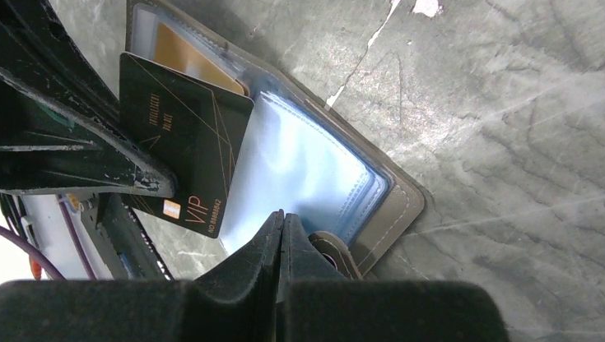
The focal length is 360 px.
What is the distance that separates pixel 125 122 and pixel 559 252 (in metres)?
0.163

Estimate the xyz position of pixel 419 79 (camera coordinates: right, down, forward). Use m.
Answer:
(0.035, -0.028, 0.109)

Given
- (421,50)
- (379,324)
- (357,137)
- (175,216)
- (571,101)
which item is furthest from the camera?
(175,216)

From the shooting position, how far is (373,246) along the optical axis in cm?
13.3

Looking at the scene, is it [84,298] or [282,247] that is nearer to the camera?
[84,298]

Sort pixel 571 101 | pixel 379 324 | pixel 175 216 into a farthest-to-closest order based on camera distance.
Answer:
pixel 175 216, pixel 571 101, pixel 379 324

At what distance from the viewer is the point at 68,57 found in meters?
0.148

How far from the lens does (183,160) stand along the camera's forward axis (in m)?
0.163

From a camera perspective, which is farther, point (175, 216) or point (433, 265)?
point (175, 216)

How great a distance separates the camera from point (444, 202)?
0.370 ft

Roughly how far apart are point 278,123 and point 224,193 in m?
0.048

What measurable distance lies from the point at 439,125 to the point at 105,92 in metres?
0.137

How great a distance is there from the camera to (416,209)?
119mm

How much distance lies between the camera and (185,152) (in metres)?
0.161

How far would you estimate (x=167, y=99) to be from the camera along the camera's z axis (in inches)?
5.78

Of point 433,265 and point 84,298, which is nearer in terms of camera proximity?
point 84,298

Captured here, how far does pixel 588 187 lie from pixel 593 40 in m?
0.034

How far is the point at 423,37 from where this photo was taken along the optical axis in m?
0.105

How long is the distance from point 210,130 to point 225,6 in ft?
0.185

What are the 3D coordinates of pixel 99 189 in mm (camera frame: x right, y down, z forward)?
(-94, 9, 164)

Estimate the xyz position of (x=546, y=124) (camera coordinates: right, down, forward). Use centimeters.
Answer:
(6.1, -1.2, 9.0)

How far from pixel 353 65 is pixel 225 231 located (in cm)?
11.4

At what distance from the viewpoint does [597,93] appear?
3.23 inches
